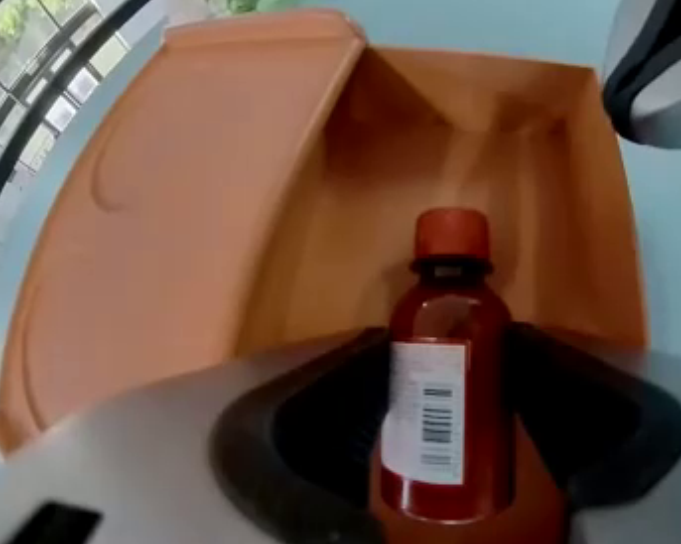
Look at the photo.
**Question:** dist pixel column 491, row 328 to the small red-capped bottle at column 451, row 354?
**Answer:** Approx. 16 millimeters

**Question:** what is distance of the small red-capped bottle at column 451, row 354 to the camera
**Answer:** Approx. 91 millimeters

**Question:** how far away is pixel column 618, row 350 from the camera in this shot
**Answer:** Approx. 53 millimeters

